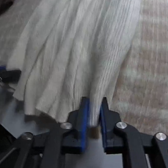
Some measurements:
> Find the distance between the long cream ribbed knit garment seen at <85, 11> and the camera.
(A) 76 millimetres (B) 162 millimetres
(B) 162 millimetres
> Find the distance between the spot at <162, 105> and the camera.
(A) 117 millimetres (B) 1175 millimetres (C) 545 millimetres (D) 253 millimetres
(A) 117 millimetres
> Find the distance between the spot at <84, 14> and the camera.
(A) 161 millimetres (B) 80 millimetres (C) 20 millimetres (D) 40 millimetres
(A) 161 millimetres
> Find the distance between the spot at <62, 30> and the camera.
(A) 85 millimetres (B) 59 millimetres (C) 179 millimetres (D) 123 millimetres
(C) 179 millimetres
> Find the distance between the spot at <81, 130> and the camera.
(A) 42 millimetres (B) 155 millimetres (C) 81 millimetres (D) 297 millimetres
(C) 81 millimetres
